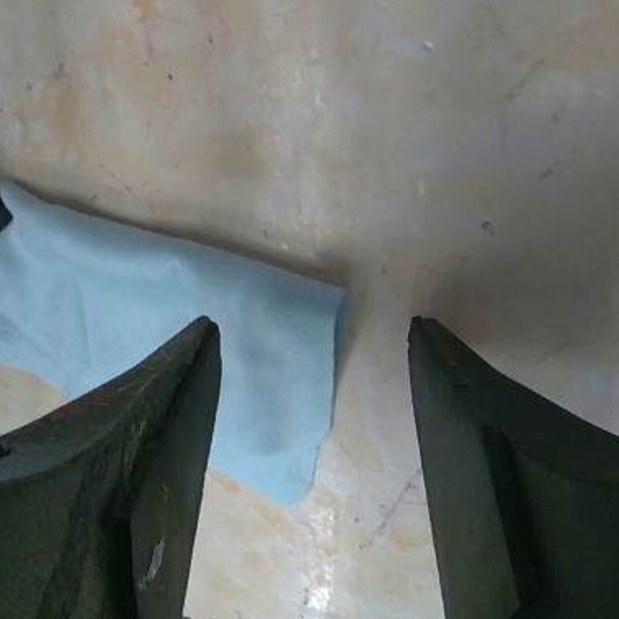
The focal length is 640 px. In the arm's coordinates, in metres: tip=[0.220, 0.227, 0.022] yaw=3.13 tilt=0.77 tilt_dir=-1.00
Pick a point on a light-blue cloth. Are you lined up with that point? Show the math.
Light-blue cloth: pixel (82, 294)
Going straight down, the gripper lands at: (336, 316)
Error right in the picture: about -0.091 m
Error up in the picture: about -0.010 m, after correcting for the viewing angle (in raw pixels, the point is above the landing spot)
Picture right, in the arm's axes = (cos(yaw), sin(yaw)) = (cos(3.13), sin(3.13)) = (-1.000, 0.012)
Picture up, in the arm's axes = (-sin(yaw), cos(yaw)) = (-0.012, -1.000)
Move = error right * picture right + error up * picture up = -0.091 * (-1.000, 0.012) + (-0.010) * (-0.012, -1.000) = (0.091, 0.009) m
Goal = tip + move = (0.220, 0.227) + (0.091, 0.009) = (0.311, 0.236) m
Distance to move = sqrt(0.091^2 + 0.009^2) = 0.091 m
Lined up (within 0.02 m)? 0.091 >= 0.02, so no
